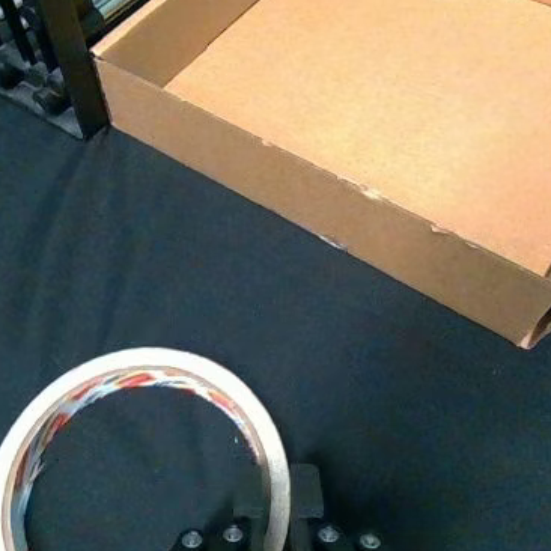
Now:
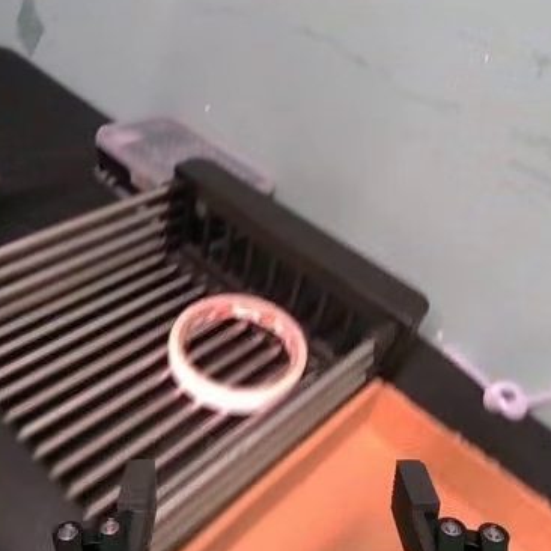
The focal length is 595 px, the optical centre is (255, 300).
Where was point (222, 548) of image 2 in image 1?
[193, 28]
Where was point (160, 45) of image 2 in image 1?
out of view
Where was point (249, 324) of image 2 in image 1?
out of view
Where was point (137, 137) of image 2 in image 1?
out of view
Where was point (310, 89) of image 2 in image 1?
out of view
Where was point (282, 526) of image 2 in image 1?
[259, 19]
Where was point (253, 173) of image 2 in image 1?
out of view
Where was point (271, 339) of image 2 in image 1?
out of view
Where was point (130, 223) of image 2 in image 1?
out of view
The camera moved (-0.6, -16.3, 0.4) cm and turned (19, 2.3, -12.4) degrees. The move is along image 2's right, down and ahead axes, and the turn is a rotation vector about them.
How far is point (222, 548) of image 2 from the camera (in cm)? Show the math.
Same point in image 1: (193, 28)
Lens distortion: small
Corrected for the turn = (193, 28) rotated by (-19, -2.3, 12.4) degrees = (210, 232)
Shift in y = 232 − 548 = -316 px
Pixels from centre = 232 − 300 = -68 px
Depth = (focal length × move down − pixels from centre × move ahead) ÷ shift = (595 × (-16.3) − (-68) × 0.4) ÷ (-316) = (-9698.5 − (-27.2)) ÷ (-316) = -9671.3 ÷ (-316) = 30.6 cm
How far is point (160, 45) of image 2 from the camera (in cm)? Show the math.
Same point in image 1: out of view, so can't triangulate
Estimated depth ≈ 57.8 cm
